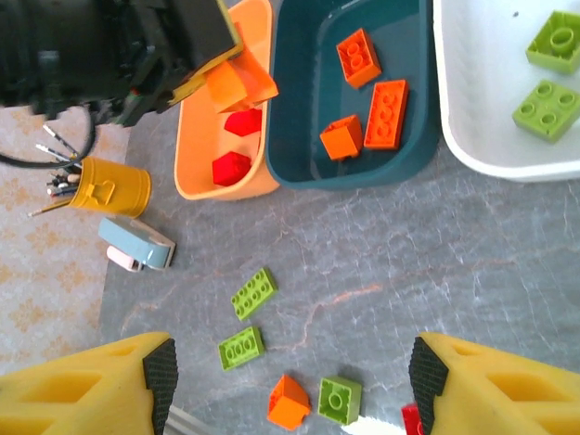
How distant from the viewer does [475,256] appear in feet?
0.937

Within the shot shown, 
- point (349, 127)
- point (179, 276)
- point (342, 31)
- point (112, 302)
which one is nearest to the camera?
point (349, 127)

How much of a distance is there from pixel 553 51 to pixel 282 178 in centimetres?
23.1

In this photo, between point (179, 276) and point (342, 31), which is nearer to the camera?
point (342, 31)

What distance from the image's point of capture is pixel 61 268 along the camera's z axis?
70.3 cm

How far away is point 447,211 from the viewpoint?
305 mm

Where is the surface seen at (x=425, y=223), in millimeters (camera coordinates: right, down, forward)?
(118, 5, 316)

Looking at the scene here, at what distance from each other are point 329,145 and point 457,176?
125 mm

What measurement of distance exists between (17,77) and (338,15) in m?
0.354

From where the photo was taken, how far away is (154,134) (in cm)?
66.3

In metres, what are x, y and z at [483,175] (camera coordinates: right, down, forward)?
(0.157, -0.034, 0.292)

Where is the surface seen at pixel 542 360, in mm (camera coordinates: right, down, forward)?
(173, 98, 248)

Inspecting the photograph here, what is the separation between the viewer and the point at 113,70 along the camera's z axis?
191mm

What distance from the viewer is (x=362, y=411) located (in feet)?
1.066

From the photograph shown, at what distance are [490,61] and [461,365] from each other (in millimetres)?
308

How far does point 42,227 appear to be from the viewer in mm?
679

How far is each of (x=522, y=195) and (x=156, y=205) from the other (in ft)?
1.746

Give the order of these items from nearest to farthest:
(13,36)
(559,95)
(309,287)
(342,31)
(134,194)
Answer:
(13,36) < (559,95) < (309,287) < (342,31) < (134,194)

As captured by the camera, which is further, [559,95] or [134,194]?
[134,194]

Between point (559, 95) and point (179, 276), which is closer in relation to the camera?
point (559, 95)

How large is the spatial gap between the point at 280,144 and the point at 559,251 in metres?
0.256

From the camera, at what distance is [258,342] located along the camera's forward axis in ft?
1.327

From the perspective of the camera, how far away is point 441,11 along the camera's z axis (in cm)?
26.8
